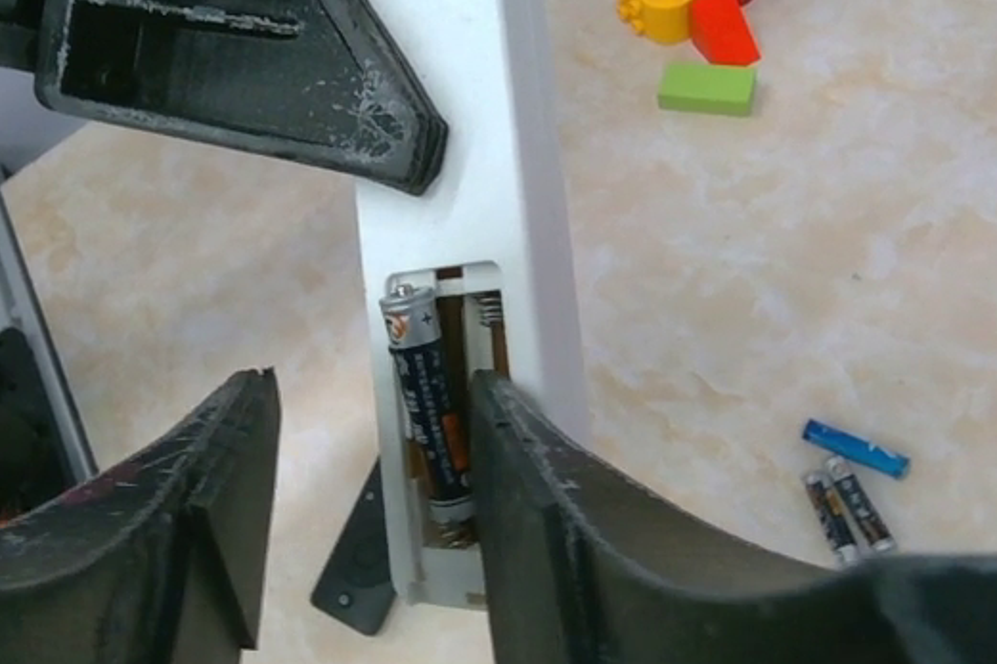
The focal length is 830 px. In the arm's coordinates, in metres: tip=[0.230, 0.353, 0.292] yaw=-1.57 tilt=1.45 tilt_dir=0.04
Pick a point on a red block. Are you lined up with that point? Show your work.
Red block: pixel (720, 29)
Where the gripper would land if it went straight down: (375, 395)
Error right in the picture ~ 0.128 m
Error up in the picture ~ 0.315 m
Picture right, in the arm's axes = (cos(yaw), sin(yaw)) = (cos(-1.57), sin(-1.57)) = (0.001, -1.000)
Picture up, in the arm's axes = (-sin(yaw), cos(yaw)) = (1.000, 0.001)
Move = error right * picture right + error up * picture up = 0.128 * (0.001, -1.000) + 0.315 * (1.000, 0.001) = (0.315, -0.128) m
New position = tip + move = (0.230, 0.353) + (0.315, -0.128) = (0.545, 0.225) m
Length of the move = sqrt(0.315**2 + (-0.128)**2) = 0.340 m
Lined up (within 0.02 m)? 0.340 >= 0.02, so no
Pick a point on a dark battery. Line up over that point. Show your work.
Dark battery: pixel (410, 305)
Where the gripper would land if it went straight down: (375, 395)
Error right in the picture ~ 0.010 m
Error up in the picture ~ 0.011 m
Picture right, in the arm's axes = (cos(yaw), sin(yaw)) = (cos(-1.57), sin(-1.57)) = (0.001, -1.000)
Picture up, in the arm's axes = (-sin(yaw), cos(yaw)) = (1.000, 0.001)
Move = error right * picture right + error up * picture up = 0.010 * (0.001, -1.000) + 0.011 * (1.000, 0.001) = (0.011, -0.010) m
New position = tip + move = (0.230, 0.353) + (0.011, -0.010) = (0.241, 0.343) m
Length of the move = sqrt(0.011**2 + (-0.010)**2) = 0.015 m
Already lined up (within 0.02 m)? 0.015 < 0.02, so yes
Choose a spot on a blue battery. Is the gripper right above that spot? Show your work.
Blue battery: pixel (821, 435)
Where the gripper would land if it went straight down: (375, 395)
Error right in the picture ~ 0.124 m
Error up in the picture ~ 0.076 m (measured in the arm's xy plane; from this camera angle, the point appears below the landing spot)
Picture right, in the arm's axes = (cos(yaw), sin(yaw)) = (cos(-1.57), sin(-1.57)) = (0.001, -1.000)
Picture up, in the arm's axes = (-sin(yaw), cos(yaw)) = (1.000, 0.001)
Move = error right * picture right + error up * picture up = 0.124 * (0.001, -1.000) + 0.076 * (1.000, 0.001) = (0.076, -0.124) m
New position = tip + move = (0.230, 0.353) + (0.076, -0.124) = (0.306, 0.229) m
Length of the move = sqrt(0.076**2 + (-0.124)**2) = 0.145 m
Lined up (within 0.02 m)? 0.145 >= 0.02, so no
